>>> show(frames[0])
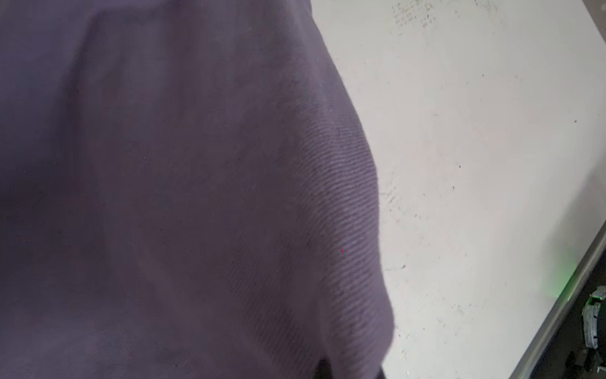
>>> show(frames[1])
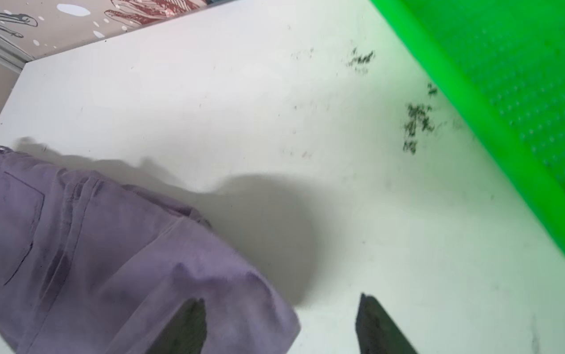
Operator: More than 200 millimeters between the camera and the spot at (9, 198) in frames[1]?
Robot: yes
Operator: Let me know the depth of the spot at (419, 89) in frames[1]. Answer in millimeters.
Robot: approx. 278 millimeters
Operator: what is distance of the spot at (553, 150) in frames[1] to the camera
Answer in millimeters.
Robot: approx. 221 millimeters
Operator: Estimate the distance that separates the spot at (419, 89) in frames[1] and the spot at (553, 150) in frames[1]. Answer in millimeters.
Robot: approx. 108 millimeters
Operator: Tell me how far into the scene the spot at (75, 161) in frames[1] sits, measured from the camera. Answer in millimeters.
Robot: approx. 463 millimeters
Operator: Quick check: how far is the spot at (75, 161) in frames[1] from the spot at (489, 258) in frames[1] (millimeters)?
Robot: approx. 536 millimeters
